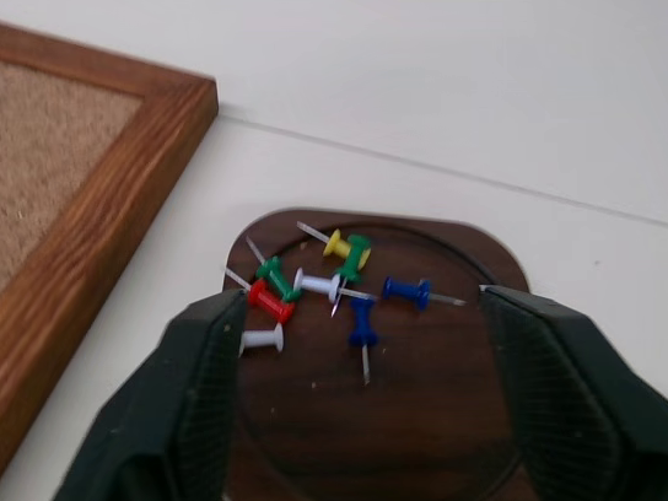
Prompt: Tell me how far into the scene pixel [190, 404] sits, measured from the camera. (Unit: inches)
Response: The depth is 2.5 inches.

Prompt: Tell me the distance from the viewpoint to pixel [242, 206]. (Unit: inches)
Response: Roughly 6.6 inches.

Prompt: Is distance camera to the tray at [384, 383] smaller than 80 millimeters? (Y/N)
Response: N.

